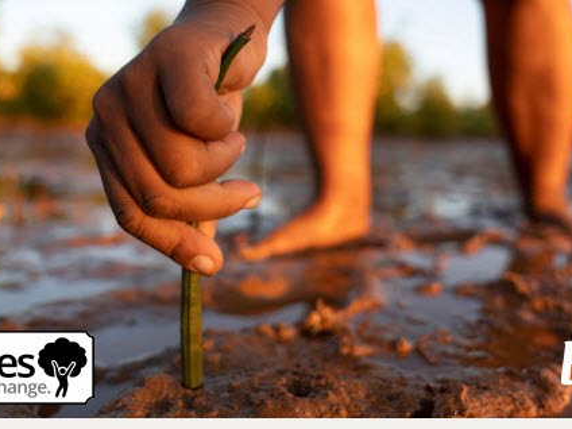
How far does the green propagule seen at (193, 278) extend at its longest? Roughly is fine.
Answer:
8 inches.
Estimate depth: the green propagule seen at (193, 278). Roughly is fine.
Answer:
14 inches.
